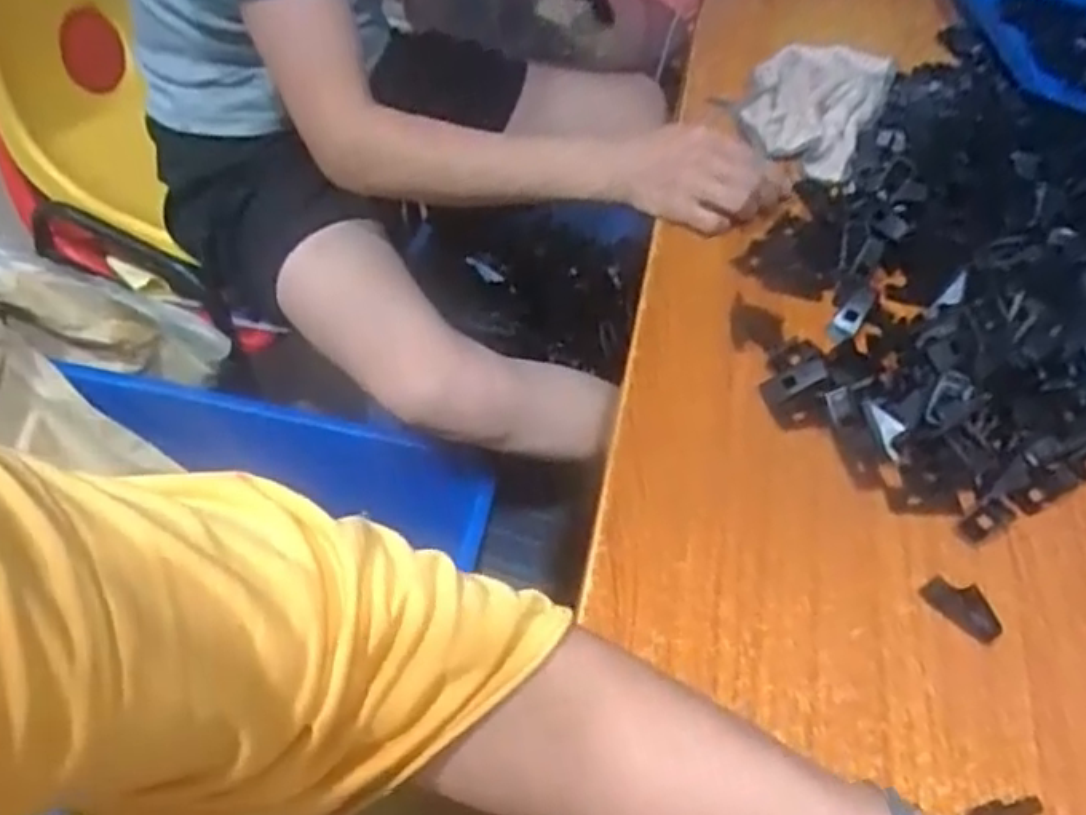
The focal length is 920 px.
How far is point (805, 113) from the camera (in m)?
0.751
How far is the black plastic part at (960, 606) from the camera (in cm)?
48.6
